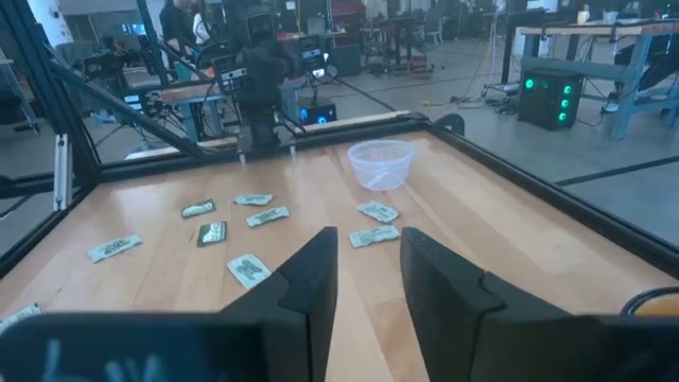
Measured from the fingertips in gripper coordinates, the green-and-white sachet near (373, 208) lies 4 cm to the right, 14 cm down and 36 cm forward.
